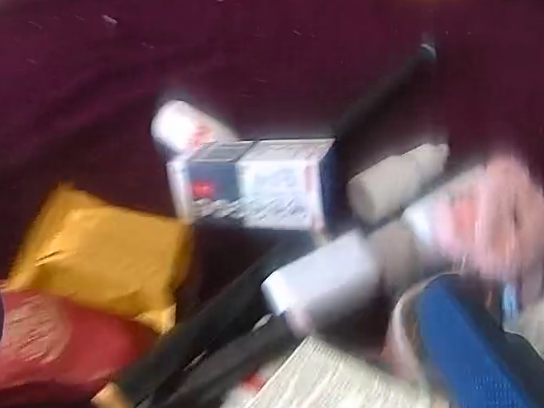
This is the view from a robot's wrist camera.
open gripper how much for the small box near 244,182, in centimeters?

That'd be about 4.0 cm.

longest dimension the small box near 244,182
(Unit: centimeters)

I make the small box near 244,182 about 7.6 cm.

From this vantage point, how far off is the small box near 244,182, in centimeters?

I'd say 23.0 cm.

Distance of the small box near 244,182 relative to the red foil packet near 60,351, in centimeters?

Best guess: 11.6 cm.

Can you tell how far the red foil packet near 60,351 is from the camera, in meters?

Maybe 0.213 m.

